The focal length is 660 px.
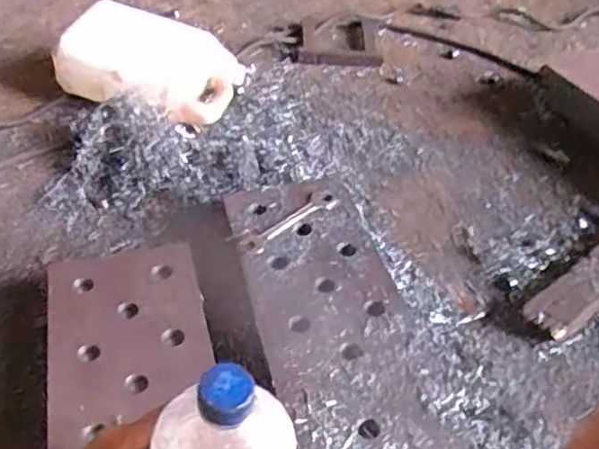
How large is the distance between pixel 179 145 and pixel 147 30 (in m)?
0.296

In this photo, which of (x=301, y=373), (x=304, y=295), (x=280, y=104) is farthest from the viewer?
(x=280, y=104)

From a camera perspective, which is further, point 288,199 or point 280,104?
point 280,104

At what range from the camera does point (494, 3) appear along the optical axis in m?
1.603

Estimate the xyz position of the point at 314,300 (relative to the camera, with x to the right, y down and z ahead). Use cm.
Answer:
(1.9, 9.7, 83.5)

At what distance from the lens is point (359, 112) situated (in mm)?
1309

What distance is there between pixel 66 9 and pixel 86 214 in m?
0.647

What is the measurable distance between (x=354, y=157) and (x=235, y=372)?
2.836 ft

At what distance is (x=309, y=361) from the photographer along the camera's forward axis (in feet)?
2.518

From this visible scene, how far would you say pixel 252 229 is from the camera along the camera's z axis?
0.924 meters

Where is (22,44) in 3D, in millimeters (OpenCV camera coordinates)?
(-595, -383, 1454)

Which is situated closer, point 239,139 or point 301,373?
point 301,373

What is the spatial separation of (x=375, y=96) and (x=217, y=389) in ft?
3.509

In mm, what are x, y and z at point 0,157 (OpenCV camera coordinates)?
(-527, -116, 1179)

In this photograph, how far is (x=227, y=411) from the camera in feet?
1.153

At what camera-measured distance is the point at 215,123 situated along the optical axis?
120.5 centimetres

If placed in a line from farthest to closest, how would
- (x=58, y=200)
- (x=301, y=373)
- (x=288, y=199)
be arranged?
(x=58, y=200) > (x=288, y=199) > (x=301, y=373)

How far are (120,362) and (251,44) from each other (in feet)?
2.843

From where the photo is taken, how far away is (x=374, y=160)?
46.96 inches

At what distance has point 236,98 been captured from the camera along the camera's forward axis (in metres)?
1.268

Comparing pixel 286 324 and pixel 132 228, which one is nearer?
pixel 286 324

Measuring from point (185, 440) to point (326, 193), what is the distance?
0.639 m

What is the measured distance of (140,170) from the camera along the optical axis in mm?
1085
